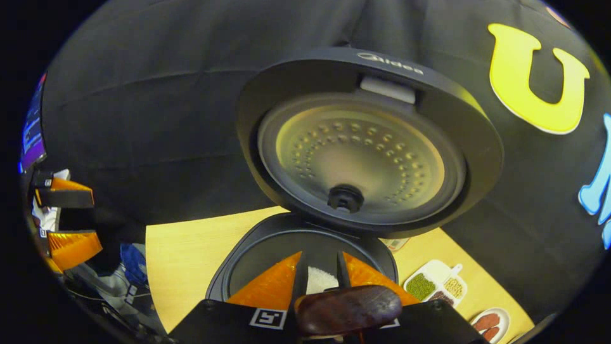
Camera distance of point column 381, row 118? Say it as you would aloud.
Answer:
Thirteen centimetres
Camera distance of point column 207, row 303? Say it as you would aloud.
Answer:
Seven centimetres
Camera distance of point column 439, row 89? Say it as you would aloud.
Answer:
Nine centimetres
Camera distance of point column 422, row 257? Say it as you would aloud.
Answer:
Forty-two centimetres
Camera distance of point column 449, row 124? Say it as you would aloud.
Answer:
Ten centimetres
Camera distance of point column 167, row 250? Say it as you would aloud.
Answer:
Thirty-eight centimetres
